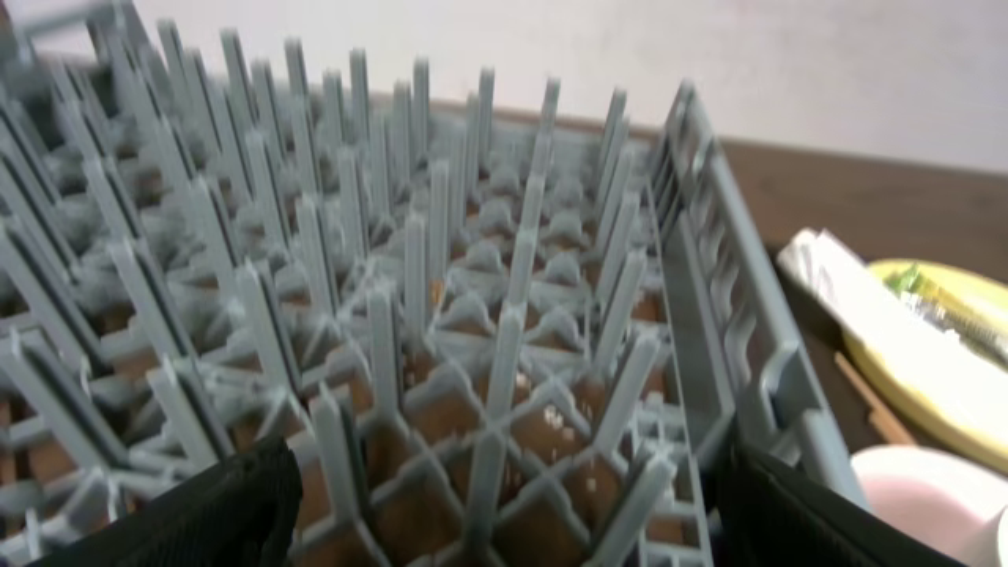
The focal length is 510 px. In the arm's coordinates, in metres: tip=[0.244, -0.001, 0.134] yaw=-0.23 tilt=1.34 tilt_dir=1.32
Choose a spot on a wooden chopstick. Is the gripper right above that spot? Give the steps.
Wooden chopstick: pixel (884, 419)
Spot straight below the gripper: below the image
Gap right in the image ≈ 0.232 m
Gap up in the image ≈ 0.123 m
Image right, in the arm's axes = (cos(yaw), sin(yaw)) = (cos(-0.23), sin(-0.23)) = (0.974, -0.228)
Image up, in the arm's axes = (-sin(yaw), cos(yaw)) = (0.228, 0.974)
Move = gap right × image right + gap up × image up = 0.232 × (0.974, -0.228) + 0.123 × (0.228, 0.974) = (0.254, 0.067) m
New position = tip + move = (0.244, -0.001) + (0.254, 0.067) = (0.498, 0.066) m
Distance to move = √(0.254² + 0.067²) = 0.263 m
Lined up (within 0.02 m)? 0.263 ≥ 0.02, so no
